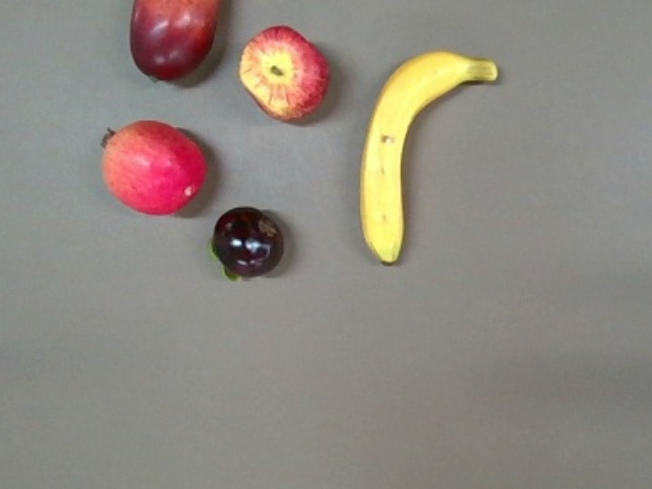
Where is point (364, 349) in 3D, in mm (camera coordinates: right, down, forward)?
(37, 97, 597)

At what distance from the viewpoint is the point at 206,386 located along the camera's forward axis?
623mm

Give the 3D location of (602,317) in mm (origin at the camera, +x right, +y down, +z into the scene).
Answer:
(250, 66, 558)

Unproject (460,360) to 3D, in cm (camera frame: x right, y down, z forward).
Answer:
(12.4, 10.7, 58.3)

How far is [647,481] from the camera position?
1.838 feet

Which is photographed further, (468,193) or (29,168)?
(29,168)

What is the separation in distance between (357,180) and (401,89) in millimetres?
92

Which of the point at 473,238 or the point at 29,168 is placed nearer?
the point at 473,238

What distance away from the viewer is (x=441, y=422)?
58.9cm

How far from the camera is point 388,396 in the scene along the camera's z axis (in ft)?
1.96

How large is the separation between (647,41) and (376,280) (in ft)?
1.03

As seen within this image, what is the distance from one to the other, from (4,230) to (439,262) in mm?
402

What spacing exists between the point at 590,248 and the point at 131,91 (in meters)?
0.43

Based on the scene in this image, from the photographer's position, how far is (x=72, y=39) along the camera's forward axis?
621 mm

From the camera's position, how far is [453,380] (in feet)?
1.92

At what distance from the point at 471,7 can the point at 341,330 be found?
0.31 meters

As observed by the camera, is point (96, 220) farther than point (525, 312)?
Yes

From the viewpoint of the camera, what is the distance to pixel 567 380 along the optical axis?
567 millimetres

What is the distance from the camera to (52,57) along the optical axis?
24.58 inches

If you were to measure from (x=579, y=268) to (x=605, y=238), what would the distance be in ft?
0.12

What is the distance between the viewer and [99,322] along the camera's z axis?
25.01 inches
